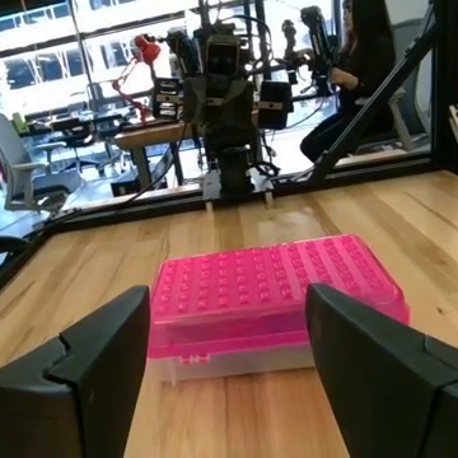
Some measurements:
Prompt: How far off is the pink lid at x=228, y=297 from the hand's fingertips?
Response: About 231 millimetres

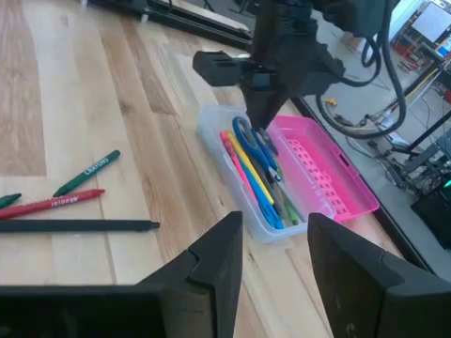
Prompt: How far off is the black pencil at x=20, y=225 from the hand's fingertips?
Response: About 234 millimetres

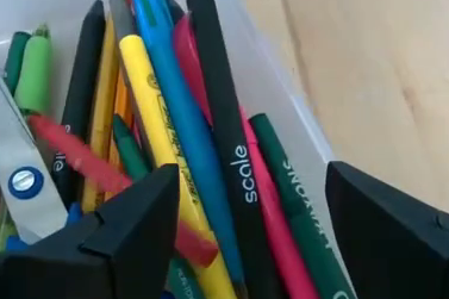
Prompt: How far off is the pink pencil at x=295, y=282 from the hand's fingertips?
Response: About 32 millimetres

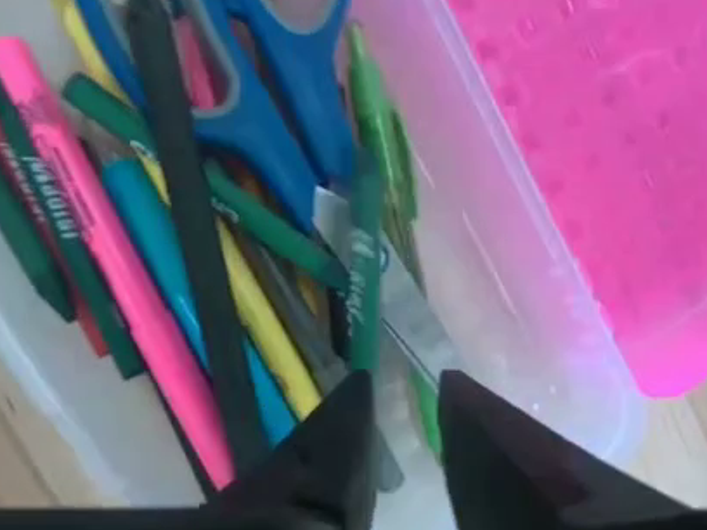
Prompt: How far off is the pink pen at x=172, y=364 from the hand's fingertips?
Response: About 65 millimetres

